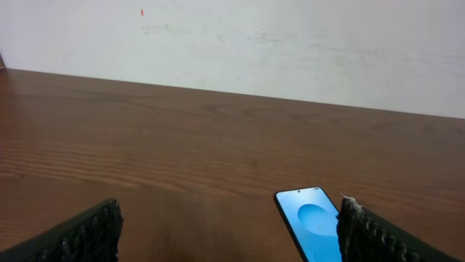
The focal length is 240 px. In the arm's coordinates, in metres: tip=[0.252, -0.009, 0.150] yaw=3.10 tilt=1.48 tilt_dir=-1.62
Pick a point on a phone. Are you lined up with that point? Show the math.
Phone: pixel (307, 208)
Where the gripper would land if it went straight down: below the image
Error right in the image ≈ 0.112 m
Error up in the image ≈ 0.146 m
Image right, in the arm's axes = (cos(yaw), sin(yaw)) = (cos(3.10), sin(3.10)) = (-0.999, 0.042)
Image up, in the arm's axes = (-sin(yaw), cos(yaw)) = (-0.042, -0.999)
Move = error right × image right + error up × image up = 0.112 × (-0.999, 0.042) + 0.146 × (-0.042, -0.999) = (-0.118, -0.141) m
Target = tip + move = (0.252, -0.009) + (-0.118, -0.141) = (0.134, -0.150) m
Length of the move = √((-0.118)² + (-0.141)²) = 0.184 m
Lined up (within 0.02 m)? 0.184 ≥ 0.02, so no
